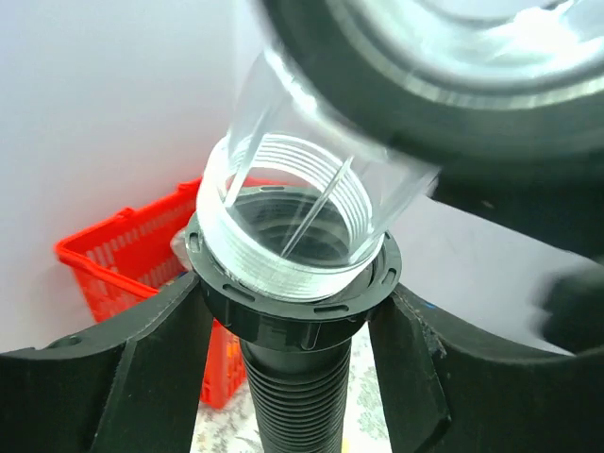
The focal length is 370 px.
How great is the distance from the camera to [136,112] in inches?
26.04

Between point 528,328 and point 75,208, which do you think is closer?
point 75,208

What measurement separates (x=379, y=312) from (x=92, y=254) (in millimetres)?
613

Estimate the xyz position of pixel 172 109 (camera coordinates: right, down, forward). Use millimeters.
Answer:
(-242, -239, 729)

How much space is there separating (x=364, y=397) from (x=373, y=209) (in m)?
0.63

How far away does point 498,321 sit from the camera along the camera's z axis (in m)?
0.76

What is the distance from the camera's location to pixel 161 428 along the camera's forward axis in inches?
3.49

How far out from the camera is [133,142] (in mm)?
676

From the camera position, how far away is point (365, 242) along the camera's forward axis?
94 mm

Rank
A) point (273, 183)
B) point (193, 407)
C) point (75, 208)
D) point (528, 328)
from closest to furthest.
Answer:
1. point (273, 183)
2. point (193, 407)
3. point (75, 208)
4. point (528, 328)

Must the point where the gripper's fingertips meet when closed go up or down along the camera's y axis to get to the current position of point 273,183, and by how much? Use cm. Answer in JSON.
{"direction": "up", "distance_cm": 2.9}

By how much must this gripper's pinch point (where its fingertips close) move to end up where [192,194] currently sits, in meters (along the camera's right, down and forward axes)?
(-0.222, -0.094, 0.658)

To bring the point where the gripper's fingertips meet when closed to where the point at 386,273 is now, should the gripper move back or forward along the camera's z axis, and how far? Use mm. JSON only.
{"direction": "back", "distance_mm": 40}

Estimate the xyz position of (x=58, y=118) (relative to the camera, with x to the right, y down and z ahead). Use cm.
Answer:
(-35.3, -16.7, 54.8)

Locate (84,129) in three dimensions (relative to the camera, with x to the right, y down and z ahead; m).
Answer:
(-0.337, -0.160, 0.588)

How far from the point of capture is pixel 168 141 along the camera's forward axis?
29.35 inches

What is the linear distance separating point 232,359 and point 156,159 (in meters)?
0.42

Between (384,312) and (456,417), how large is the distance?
0.05 m

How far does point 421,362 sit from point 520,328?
0.80 metres

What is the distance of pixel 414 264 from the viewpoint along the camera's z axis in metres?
0.80

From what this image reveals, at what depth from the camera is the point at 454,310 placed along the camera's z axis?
79.5 cm

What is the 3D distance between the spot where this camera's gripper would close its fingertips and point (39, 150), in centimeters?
55.4

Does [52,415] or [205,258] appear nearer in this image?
[52,415]

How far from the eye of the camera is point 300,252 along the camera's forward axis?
0.296 ft

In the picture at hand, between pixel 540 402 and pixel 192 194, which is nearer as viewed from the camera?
pixel 540 402

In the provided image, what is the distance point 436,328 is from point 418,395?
0.053 feet

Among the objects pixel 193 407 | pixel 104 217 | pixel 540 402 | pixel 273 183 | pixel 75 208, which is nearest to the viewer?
pixel 540 402
